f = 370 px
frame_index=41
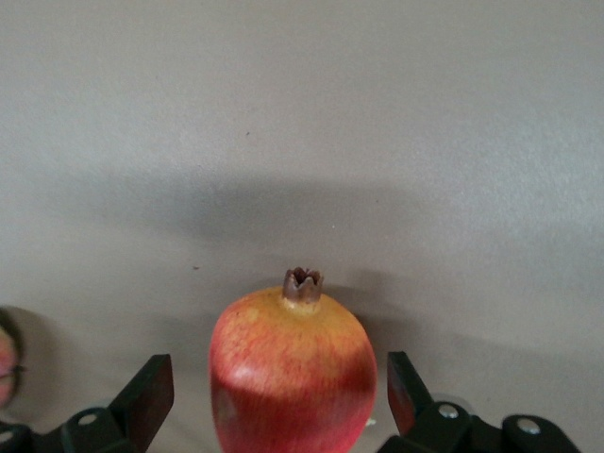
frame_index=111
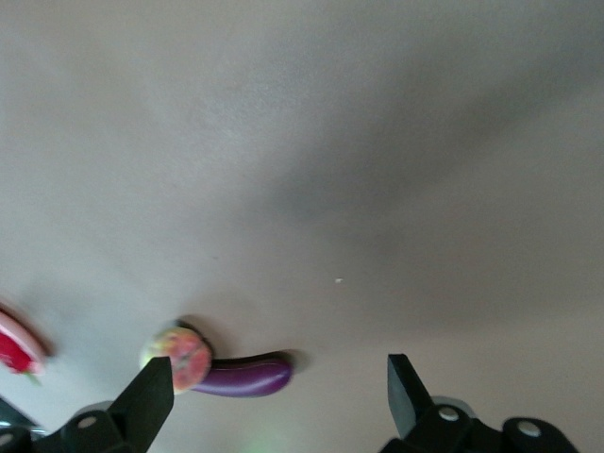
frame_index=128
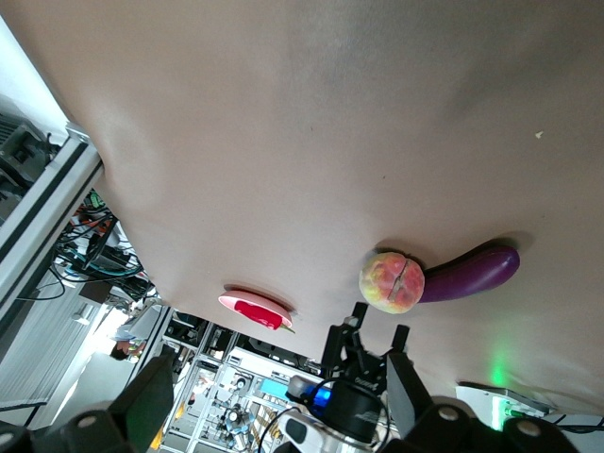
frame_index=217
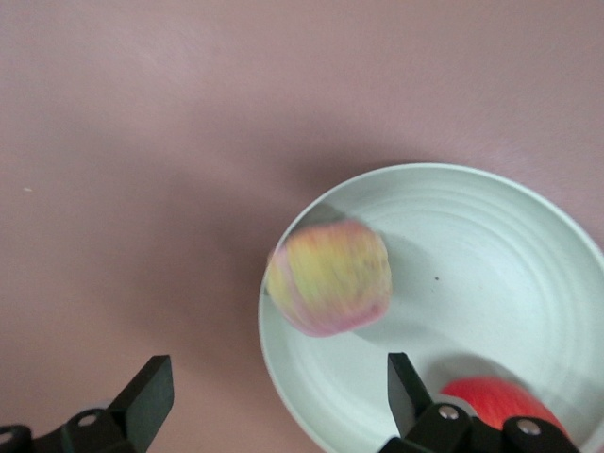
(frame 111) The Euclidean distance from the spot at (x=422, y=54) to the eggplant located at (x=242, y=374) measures 36.9 centimeters.
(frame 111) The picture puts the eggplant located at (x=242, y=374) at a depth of 41.8 centimeters.
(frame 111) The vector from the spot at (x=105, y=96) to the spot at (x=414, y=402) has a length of 31.3 centimeters.
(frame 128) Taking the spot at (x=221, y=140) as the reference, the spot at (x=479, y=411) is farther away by 49.9 centimeters.
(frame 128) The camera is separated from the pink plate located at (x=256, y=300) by 84.5 centimeters.
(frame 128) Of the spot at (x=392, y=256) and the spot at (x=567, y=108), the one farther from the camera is the spot at (x=392, y=256).
